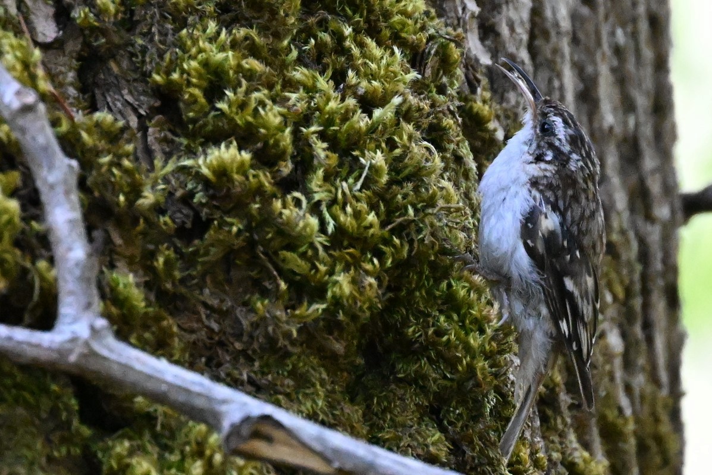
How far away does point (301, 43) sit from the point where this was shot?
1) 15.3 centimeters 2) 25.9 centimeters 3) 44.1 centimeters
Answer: 2
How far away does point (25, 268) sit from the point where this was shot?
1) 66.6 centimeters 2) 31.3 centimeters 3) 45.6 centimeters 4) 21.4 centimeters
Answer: 4
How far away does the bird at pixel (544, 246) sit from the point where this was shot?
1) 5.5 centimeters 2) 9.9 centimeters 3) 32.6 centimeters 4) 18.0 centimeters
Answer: 3
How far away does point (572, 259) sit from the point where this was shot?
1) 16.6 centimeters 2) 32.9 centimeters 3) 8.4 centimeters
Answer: 2
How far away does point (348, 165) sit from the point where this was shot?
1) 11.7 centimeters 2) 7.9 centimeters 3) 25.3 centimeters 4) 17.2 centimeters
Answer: 3
